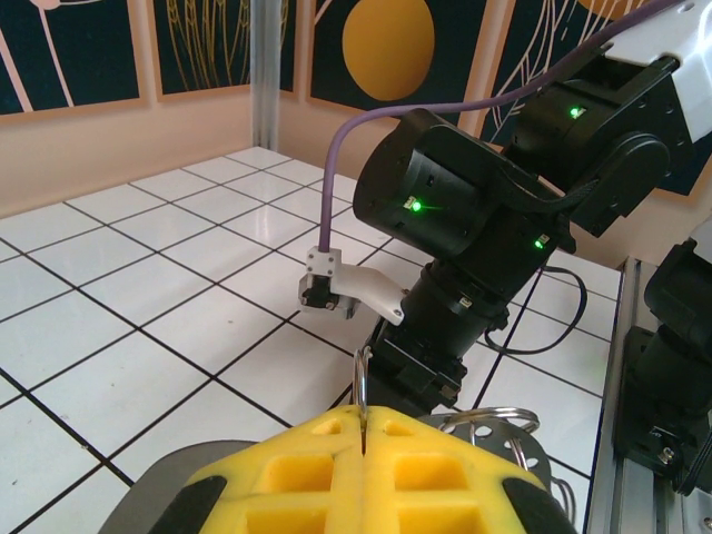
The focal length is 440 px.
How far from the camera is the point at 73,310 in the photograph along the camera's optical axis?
426 mm

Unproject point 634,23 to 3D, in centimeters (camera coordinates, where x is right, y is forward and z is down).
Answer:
(15.5, 24.1, -13.6)

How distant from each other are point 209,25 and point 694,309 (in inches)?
31.57

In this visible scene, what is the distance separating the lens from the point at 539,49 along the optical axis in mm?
635

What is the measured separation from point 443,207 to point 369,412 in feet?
0.54

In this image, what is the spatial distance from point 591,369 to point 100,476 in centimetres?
44.0

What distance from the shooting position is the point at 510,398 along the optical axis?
1.305ft

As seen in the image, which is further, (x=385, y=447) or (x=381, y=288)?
(x=381, y=288)

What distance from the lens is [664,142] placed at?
0.727 ft

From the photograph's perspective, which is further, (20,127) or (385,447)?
(20,127)

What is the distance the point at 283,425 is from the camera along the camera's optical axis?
13.61 inches

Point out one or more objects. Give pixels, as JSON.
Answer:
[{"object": "keyring", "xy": [363, 378]}]

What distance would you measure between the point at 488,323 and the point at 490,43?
556 mm

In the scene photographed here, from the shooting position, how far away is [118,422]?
12.99 inches

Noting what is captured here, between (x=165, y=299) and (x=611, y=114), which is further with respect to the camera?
(x=165, y=299)

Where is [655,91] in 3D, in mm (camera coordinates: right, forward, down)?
(144, 207, -85)

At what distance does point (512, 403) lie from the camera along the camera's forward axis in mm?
393

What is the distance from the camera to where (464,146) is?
0.22 meters
